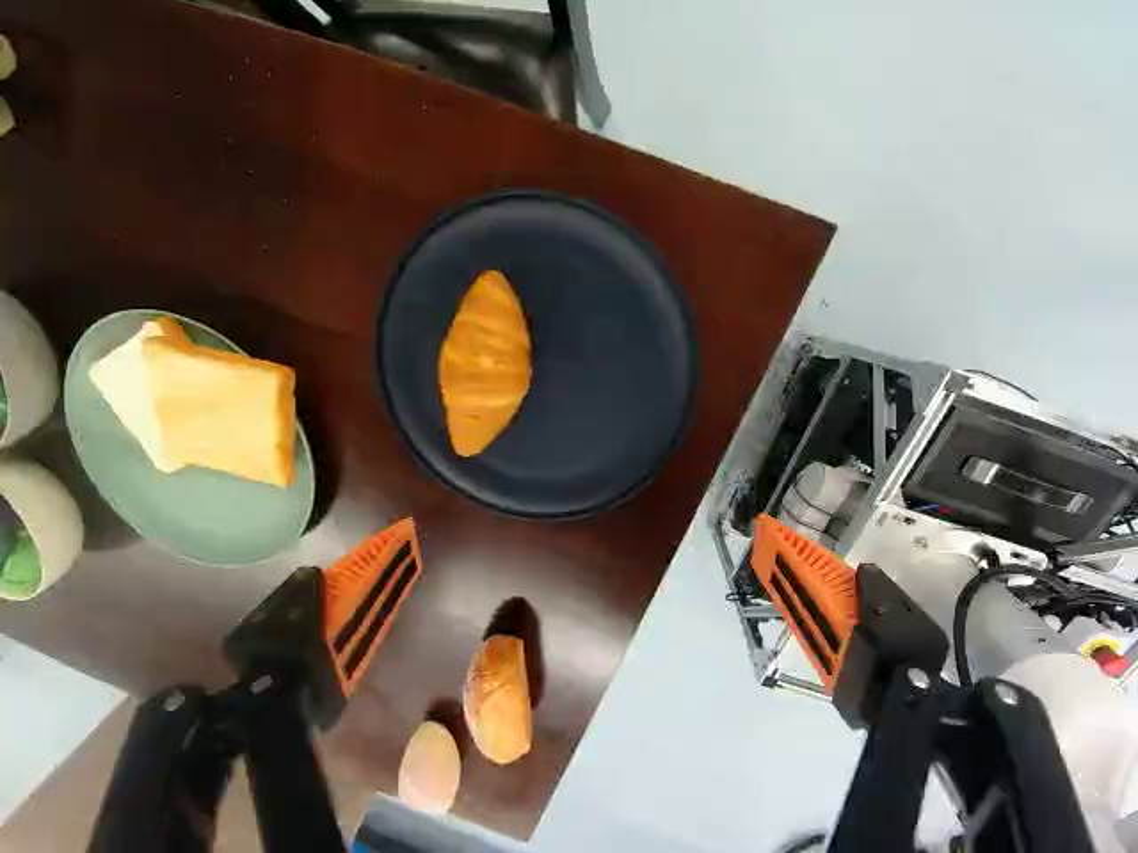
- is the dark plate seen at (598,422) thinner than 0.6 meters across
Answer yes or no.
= Yes
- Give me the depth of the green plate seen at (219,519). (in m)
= 0.427
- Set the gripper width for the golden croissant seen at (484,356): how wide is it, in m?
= 0.065
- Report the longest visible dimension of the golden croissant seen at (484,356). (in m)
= 0.121
